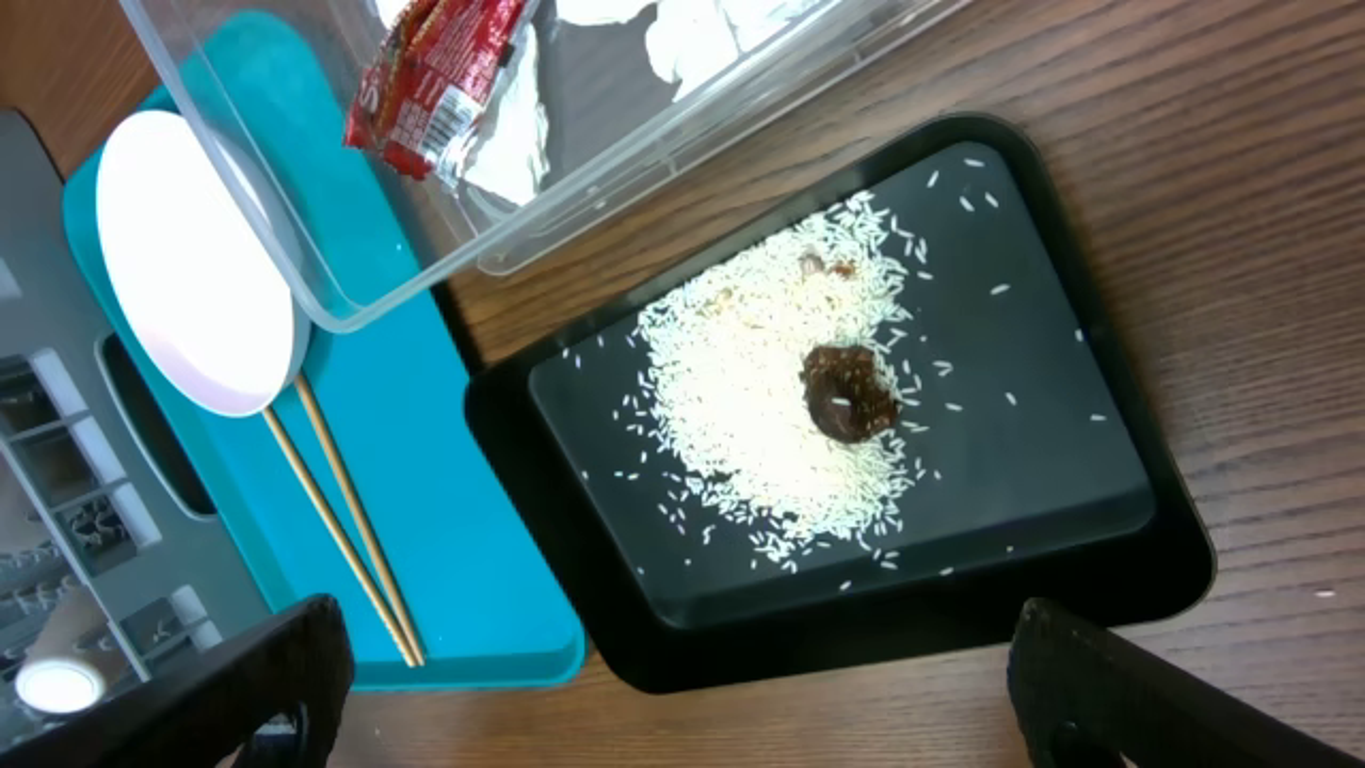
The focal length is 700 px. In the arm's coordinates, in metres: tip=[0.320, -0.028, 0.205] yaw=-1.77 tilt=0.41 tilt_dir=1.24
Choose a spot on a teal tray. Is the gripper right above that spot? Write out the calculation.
Teal tray: at (500, 628)
Going straight down, the gripper lands at: (890, 291)
Gap right in the image ≈ -0.219 m
Gap up in the image ≈ -0.248 m
Image right, in the arm's axes = (cos(yaw), sin(yaw)) = (cos(-1.77), sin(-1.77)) = (-0.198, -0.980)
Image up, in the arm's axes = (-sin(yaw), cos(yaw)) = (0.980, -0.198)
Move = gap right × image right + gap up × image up = -0.219 × (-0.198, -0.980) + (-0.248) × (0.980, -0.198) = (-0.200, 0.264) m
Goal = tip + move = (0.320, -0.028) + (-0.200, 0.264) = (0.120, 0.236) m
Distance to move = √((-0.200)² + 0.264²) = 0.331 m
Lined up (within 0.02 m)? 0.331 ≥ 0.02, so no
